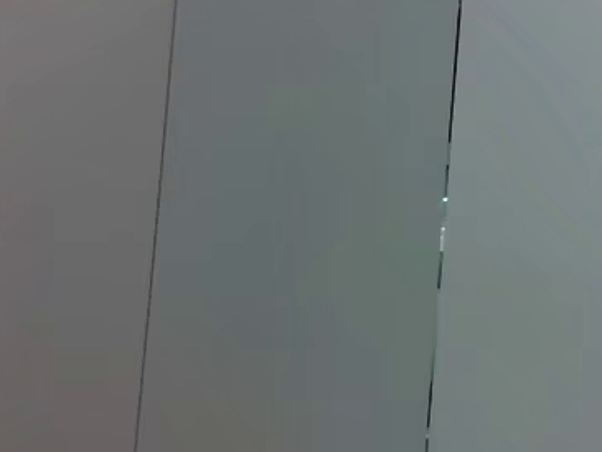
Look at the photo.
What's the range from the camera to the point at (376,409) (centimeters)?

84.4 cm

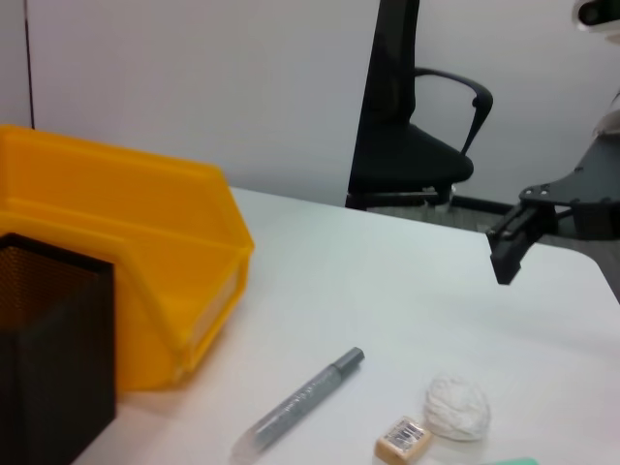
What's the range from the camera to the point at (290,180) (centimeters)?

76.6 cm

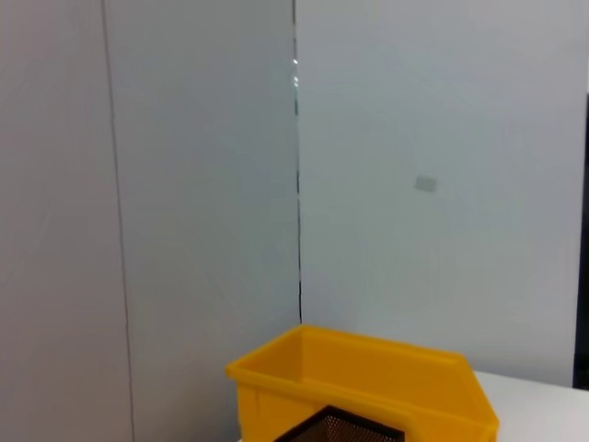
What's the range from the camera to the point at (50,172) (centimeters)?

46.2 cm

